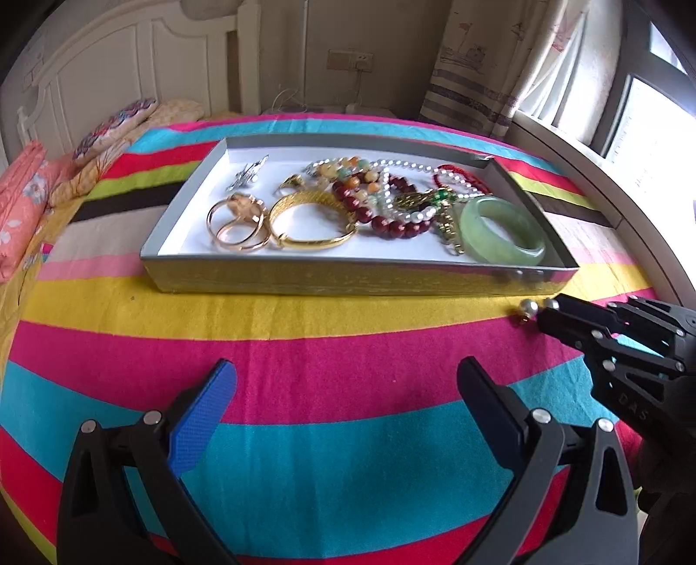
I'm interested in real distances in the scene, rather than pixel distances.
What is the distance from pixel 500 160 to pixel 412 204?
0.885ft

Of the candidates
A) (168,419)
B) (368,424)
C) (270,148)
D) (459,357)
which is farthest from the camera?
(270,148)

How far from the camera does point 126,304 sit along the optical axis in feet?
0.430

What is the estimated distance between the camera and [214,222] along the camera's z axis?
178mm

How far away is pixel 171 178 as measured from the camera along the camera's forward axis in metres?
0.227

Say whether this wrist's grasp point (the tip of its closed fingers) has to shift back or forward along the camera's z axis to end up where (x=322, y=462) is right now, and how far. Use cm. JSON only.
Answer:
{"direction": "back", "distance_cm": 3.4}

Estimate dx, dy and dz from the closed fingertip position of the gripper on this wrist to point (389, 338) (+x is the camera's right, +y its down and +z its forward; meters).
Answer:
(0.022, -0.007, 0.006)

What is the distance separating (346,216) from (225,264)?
0.312ft

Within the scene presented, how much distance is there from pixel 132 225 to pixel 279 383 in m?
0.198

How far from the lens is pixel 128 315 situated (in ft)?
0.417

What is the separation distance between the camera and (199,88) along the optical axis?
70.8 cm

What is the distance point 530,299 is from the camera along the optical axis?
147 millimetres

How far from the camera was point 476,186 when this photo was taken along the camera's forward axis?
0.241 m

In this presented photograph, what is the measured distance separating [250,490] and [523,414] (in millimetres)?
109

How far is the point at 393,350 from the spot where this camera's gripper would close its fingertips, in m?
0.024

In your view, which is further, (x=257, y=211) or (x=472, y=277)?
(x=257, y=211)

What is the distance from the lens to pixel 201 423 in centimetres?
7.5

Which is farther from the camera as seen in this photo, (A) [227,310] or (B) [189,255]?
(A) [227,310]

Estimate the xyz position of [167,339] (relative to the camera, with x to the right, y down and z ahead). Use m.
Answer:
(-0.099, 0.030, 0.122)

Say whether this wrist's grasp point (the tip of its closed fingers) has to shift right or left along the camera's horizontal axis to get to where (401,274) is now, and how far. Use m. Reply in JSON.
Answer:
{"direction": "right", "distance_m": 0.028}

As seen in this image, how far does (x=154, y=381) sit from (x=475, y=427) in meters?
0.165

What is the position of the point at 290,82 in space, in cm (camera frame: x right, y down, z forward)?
(-21.4, -77.3, 78.8)

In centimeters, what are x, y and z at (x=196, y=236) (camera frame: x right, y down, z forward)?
(-10.7, -3.5, 16.7)

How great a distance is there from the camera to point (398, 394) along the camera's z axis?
4.65 inches

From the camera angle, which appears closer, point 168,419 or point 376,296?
point 168,419

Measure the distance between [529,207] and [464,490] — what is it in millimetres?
231

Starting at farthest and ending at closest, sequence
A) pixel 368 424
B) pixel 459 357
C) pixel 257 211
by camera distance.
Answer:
pixel 257 211
pixel 459 357
pixel 368 424
